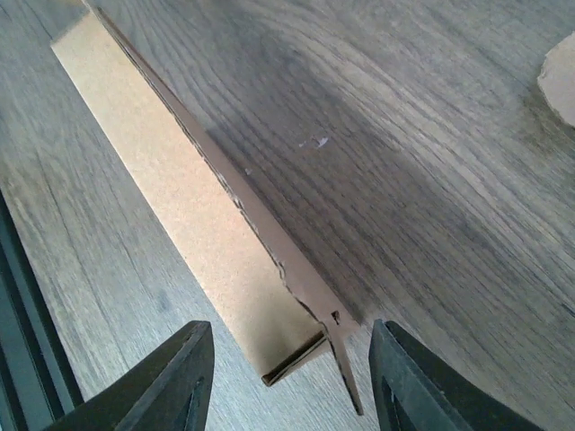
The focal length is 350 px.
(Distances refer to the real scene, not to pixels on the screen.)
The distance of point (360, 359) from point (235, 310) is about 14.0 cm.
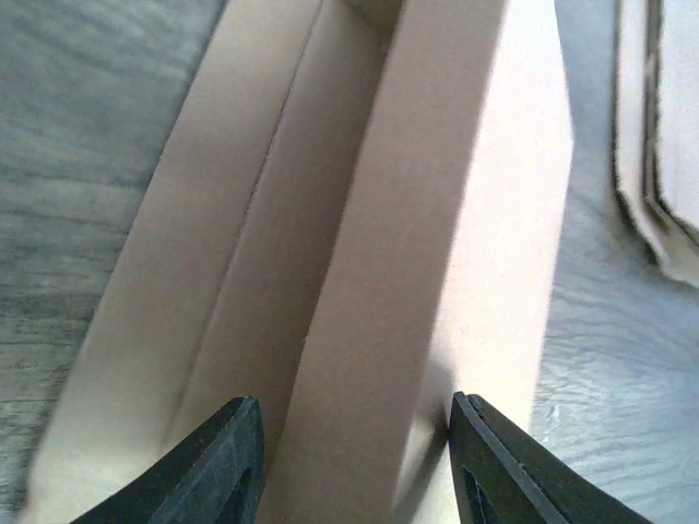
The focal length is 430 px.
The distance of point (14, 219) from point (95, 273) is about 2.2 cm.
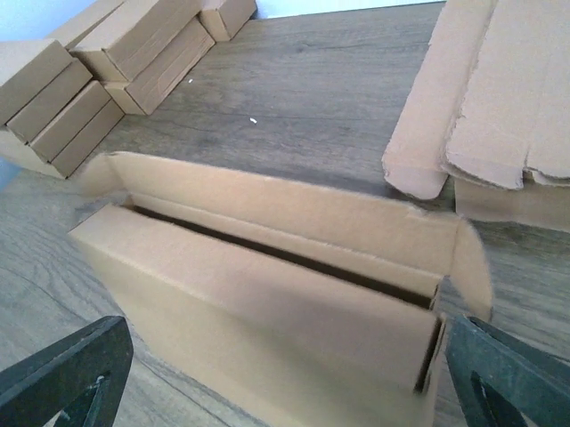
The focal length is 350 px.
The distance of point (347, 28) from point (410, 284) is about 44.7 cm.
